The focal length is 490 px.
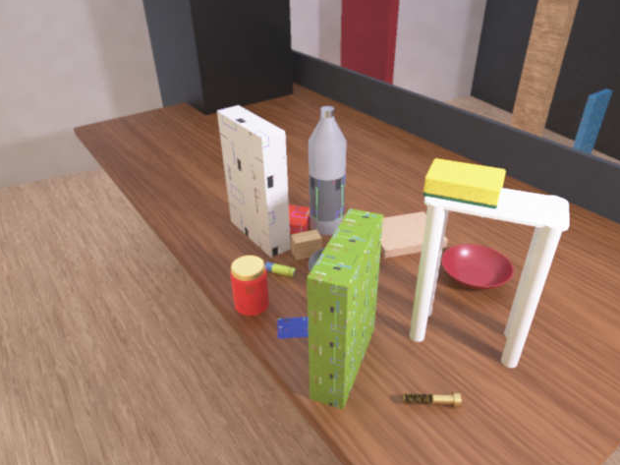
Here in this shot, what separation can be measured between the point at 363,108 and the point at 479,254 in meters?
0.972

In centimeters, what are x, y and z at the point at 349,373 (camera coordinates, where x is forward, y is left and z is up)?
(78.8, -6.4, -22.8)

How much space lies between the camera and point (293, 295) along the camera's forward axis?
103.7 centimetres

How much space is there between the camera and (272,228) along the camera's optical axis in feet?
3.633

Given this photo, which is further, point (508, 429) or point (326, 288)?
point (508, 429)

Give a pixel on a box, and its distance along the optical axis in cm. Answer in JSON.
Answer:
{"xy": [255, 178], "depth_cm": 106.5}

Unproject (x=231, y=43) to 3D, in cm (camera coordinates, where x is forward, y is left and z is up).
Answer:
(184.6, 29.8, 71.5)

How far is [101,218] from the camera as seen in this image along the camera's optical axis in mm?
2571

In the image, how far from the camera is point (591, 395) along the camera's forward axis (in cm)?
81.8

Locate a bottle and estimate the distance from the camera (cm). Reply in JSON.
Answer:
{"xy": [326, 174], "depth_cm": 112.5}

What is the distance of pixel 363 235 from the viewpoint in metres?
0.751

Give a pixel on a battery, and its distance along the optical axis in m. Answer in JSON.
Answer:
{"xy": [280, 269], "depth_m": 1.081}

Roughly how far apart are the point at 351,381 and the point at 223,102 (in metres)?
1.417

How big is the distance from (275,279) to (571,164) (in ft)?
2.776

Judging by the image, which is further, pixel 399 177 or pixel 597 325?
pixel 399 177

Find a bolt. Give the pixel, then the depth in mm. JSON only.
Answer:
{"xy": [434, 399], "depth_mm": 794}

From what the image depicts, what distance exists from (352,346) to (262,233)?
447 mm

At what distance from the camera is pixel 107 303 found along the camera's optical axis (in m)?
2.025

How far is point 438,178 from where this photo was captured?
75.5 cm

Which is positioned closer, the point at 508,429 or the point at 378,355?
the point at 508,429

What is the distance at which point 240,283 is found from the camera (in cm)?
93.6
